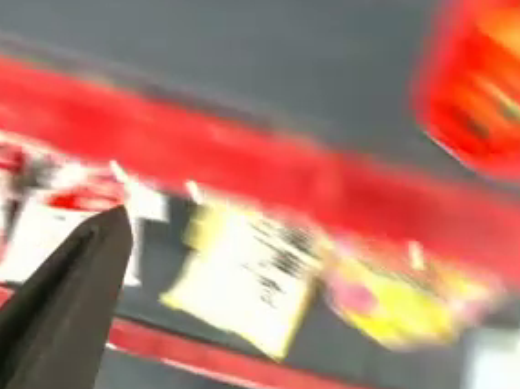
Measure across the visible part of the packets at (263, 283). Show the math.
Actual span ≈ 13.3 cm
Edge pixels: (192, 254), (306, 301)
Span in pixels = √((306 − 192)² + (301 − 254)²) = 123 px
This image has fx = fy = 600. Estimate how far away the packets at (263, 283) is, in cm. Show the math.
Depth = focal length × actual span ÷ span in pixels = 600 × 13.3 ÷ 123 = 64.9 cm
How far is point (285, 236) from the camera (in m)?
0.66
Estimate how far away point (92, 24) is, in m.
0.26
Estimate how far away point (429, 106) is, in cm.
24.3
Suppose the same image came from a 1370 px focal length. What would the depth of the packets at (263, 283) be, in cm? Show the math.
Depth = focal length × actual span ÷ span in pixels = 1370 × 13.3 ÷ 123 = 148.1 cm
